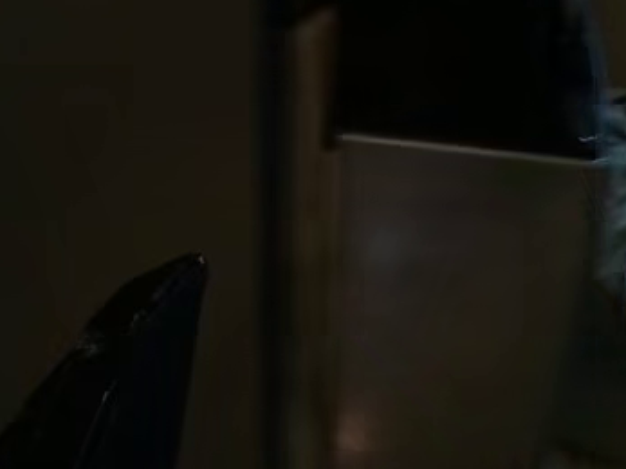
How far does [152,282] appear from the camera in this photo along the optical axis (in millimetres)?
99

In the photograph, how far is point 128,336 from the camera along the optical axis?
0.285 ft

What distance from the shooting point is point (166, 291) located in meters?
0.098

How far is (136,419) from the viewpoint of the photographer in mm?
84
